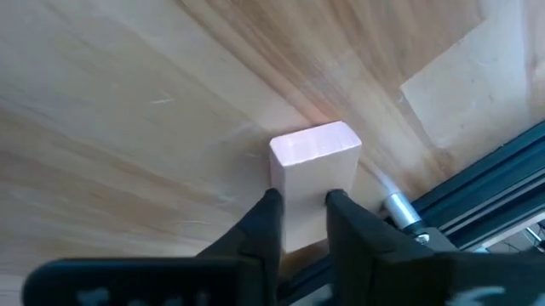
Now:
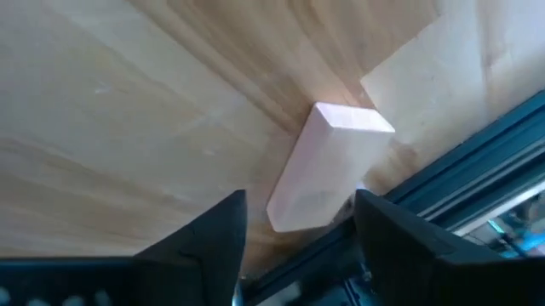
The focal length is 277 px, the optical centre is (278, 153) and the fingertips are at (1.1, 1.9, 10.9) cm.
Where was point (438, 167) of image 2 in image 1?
[474, 172]
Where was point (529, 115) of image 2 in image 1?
out of view
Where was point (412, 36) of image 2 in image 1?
[454, 42]
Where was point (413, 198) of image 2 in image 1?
[446, 203]
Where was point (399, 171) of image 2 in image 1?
[435, 174]
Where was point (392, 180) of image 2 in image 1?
[427, 184]
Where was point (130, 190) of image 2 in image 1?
[184, 193]
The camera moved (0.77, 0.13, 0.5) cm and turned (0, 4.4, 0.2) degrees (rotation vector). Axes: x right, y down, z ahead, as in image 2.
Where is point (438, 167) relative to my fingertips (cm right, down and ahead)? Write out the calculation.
Same point in image 1: (474, 172)
Lens distortion: small
Without the rotation = (474, 172) rotated by (0, -4.4, -0.2) degrees = (444, 170)
Disparity in x = 444 - 438 = 6 px, too small to triangulate
Estimated depth ≈ 15.7 cm
Right of the camera = (x - centre x) · depth / focal length = (438 - 278) · 15.7 / 277 = 9.1 cm
Down from the camera = (y - centre y) · depth / focal length = (167 - 153) · 15.7 / 277 = 0.8 cm
Offset = (right, down, depth) - fingertips = (9.1, 0.8, 15.7) - (1.1, 1.9, 10.9) = (8.0, -1.1, 4.8) cm
If I closed now, would that point be between the fingertips? no
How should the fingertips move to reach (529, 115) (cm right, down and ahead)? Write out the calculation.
Same point in image 1: out of view, so can't triangulate
Estimated depth ≈ 14.3 cm
Right of the camera = (x - centre x) · depth / focal length = (529 - 278) · 14.3 / 277 = 13.0 cm
Down from the camera = (y - centre y) · depth / focal length = (115 - 153) · 14.3 / 277 = -2.0 cm
Offset = (right, down, depth) - fingertips = (13.0, -2.0, 14.3) - (1.1, 1.9, 10.9) = (11.9, -3.9, 3.4) cm
If I closed now, would that point be between the fingertips? no
